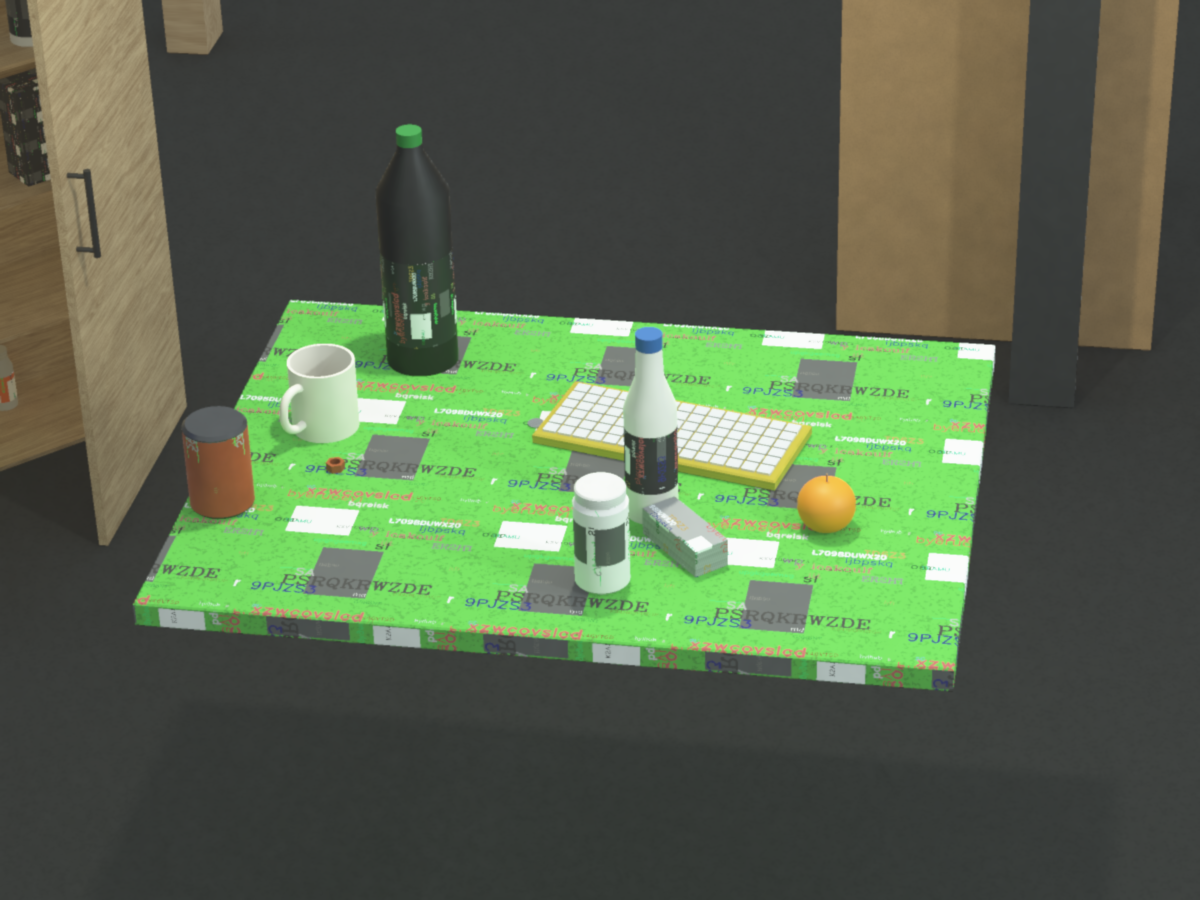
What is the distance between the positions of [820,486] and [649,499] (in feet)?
0.630

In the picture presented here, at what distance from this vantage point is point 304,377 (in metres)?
3.611

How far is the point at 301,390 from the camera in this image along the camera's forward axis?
3.619m

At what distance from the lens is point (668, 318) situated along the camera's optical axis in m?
5.308

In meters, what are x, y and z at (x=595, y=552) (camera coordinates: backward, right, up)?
(-3.340, -0.005, -0.110)

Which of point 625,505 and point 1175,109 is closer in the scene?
point 625,505

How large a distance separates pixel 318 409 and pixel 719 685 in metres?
1.007

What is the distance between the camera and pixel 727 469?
355.8cm

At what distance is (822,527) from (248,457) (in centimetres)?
65.1

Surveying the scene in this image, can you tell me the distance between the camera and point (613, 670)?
14.609 feet

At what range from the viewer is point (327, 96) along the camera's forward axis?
6081 millimetres

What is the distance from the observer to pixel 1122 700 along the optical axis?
4.363m

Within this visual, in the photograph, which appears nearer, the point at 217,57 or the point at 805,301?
the point at 805,301

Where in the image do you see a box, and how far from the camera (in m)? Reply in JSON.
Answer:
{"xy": [685, 536], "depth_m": 3.406}

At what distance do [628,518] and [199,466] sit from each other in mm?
502

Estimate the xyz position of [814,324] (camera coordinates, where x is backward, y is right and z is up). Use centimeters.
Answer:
(-527.9, 36.5, 21.3)

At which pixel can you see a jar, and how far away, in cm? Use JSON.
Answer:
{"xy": [601, 533], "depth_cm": 332.6}

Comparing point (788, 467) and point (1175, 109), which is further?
point (1175, 109)

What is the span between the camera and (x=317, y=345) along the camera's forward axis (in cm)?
367.1
